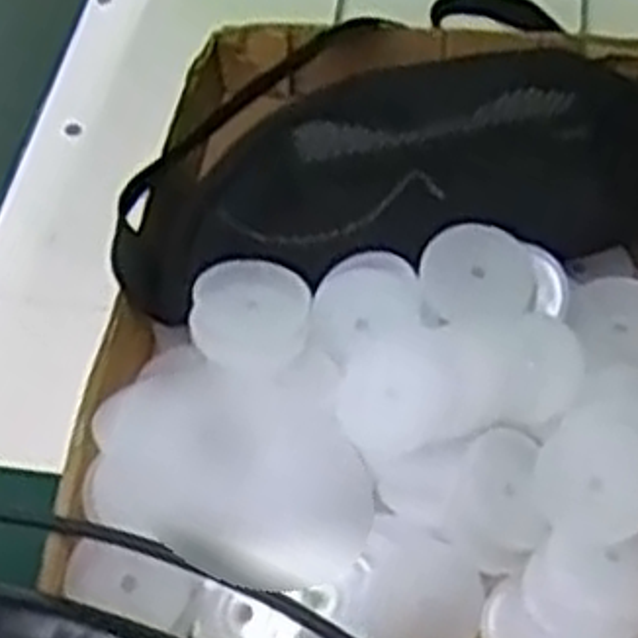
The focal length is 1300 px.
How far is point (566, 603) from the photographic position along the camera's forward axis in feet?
1.65

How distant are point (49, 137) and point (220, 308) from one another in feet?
0.66

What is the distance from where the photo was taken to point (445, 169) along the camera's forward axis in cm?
60.4

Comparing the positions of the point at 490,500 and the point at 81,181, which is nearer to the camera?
the point at 490,500

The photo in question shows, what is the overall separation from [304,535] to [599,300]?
0.18m

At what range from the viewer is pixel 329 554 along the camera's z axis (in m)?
0.52

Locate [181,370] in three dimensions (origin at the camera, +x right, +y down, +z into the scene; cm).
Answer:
(-5.9, 2.2, 55.8)

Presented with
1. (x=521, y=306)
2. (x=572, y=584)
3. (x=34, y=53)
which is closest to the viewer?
(x=572, y=584)

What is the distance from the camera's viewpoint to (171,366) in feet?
1.85

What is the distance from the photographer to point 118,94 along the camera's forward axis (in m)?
0.73

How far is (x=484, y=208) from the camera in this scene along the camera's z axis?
2.002 ft

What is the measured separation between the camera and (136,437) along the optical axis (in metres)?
0.55

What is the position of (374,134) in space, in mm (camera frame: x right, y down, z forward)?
(26, -84, 600)

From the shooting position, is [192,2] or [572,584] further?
[192,2]

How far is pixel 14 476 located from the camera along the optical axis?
58.1cm

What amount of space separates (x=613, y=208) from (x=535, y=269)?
6.5 centimetres

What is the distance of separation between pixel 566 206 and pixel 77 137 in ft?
0.88

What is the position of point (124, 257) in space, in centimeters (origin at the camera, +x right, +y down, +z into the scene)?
(-8.9, -2.8, 60.3)

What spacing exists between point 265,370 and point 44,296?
15.0 cm

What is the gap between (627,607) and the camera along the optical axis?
0.50m

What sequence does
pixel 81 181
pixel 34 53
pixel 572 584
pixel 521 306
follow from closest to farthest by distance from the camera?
pixel 572 584 → pixel 521 306 → pixel 81 181 → pixel 34 53

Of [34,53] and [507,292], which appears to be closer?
[507,292]

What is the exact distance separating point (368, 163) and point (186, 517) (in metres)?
0.19
